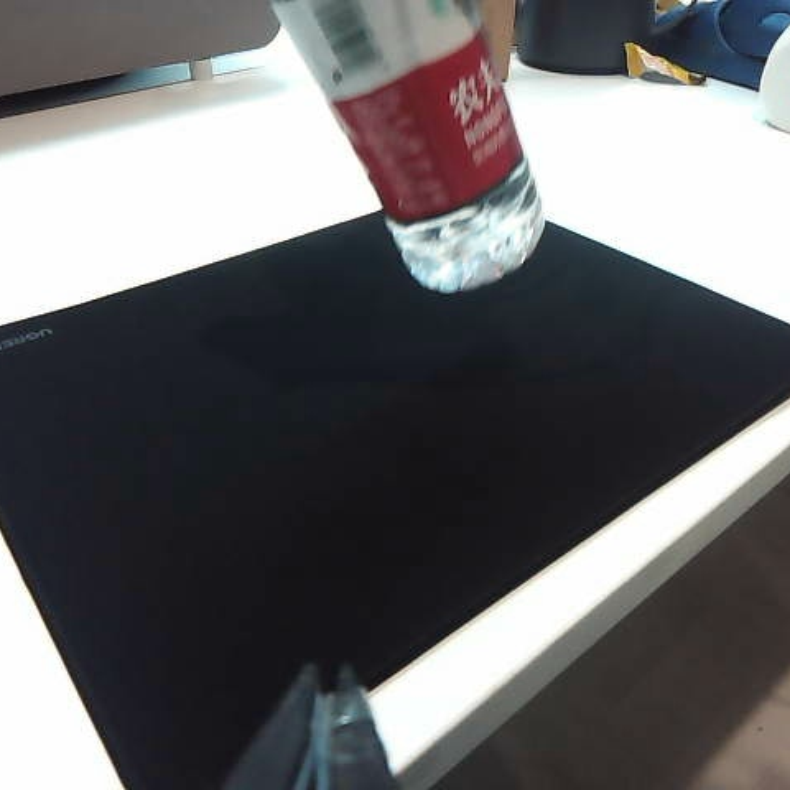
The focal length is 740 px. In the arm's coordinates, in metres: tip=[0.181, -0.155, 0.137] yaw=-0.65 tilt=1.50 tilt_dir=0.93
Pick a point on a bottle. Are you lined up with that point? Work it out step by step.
Bottle: pixel (404, 69)
Spot straight below the gripper: below the image
Error right in the image ~ 0.012 m
Error up in the image ~ 0.210 m
Image right, in the arm's axes = (cos(yaw), sin(yaw)) = (cos(-0.65), sin(-0.65)) = (0.796, -0.605)
Image up, in the arm's axes = (-sin(yaw), cos(yaw)) = (0.605, 0.796)
Move = error right * image right + error up * image up = 0.012 * (0.796, -0.605) + 0.210 * (0.605, 0.796) = (0.137, 0.160) m
Target = tip + move = (0.181, -0.155) + (0.137, 0.160) = (0.318, 0.005) m
Length of the move = sqrt(0.137**2 + 0.160**2) = 0.211 m
Lined up (within 0.02 m)? 0.211 >= 0.02, so no
